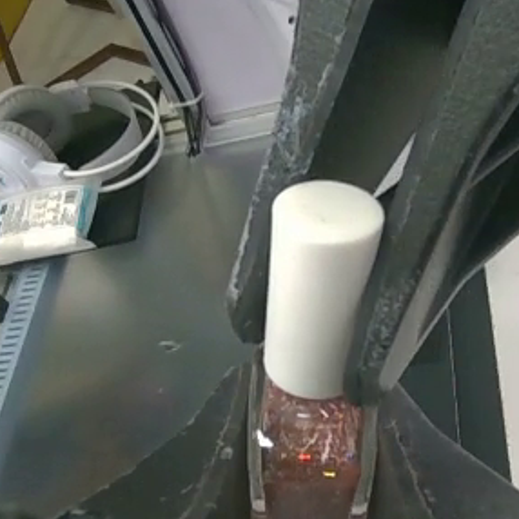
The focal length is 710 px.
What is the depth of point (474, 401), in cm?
58.9
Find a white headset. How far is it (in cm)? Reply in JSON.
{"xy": [29, 117], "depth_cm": 88.1}
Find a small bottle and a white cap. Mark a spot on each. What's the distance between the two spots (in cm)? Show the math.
Small bottle: at (311, 440), depth ≈ 10.6 cm
White cap: at (327, 222), depth ≈ 9.2 cm
Difference in the image plane ≈ 3.1 cm
Depth difference = 10.6 − 9.2 = 1.4 cm
Straight-line distance = √(difference in the image plane² + depth difference²) = √(3.1² + 1.4²) = 3.4 cm
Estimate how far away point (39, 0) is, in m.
3.28
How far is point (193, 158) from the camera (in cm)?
89.5
